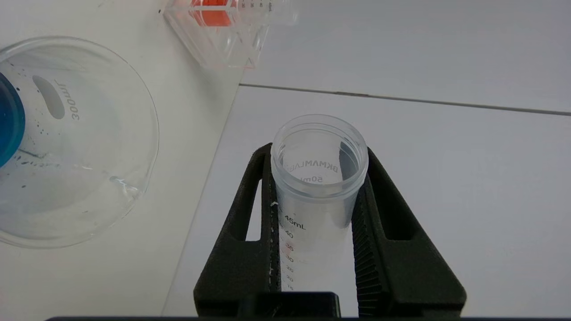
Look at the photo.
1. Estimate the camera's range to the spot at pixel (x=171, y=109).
Approximately 31.3 cm.
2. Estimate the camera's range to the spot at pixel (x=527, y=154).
Approximately 34.0 cm.
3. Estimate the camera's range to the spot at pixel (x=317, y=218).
Approximately 13.9 cm.
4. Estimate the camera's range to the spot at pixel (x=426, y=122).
Approximately 37.5 cm.
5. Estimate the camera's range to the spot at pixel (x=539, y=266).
Approximately 29.7 cm.
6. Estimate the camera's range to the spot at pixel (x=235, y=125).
Approximately 42.7 cm.
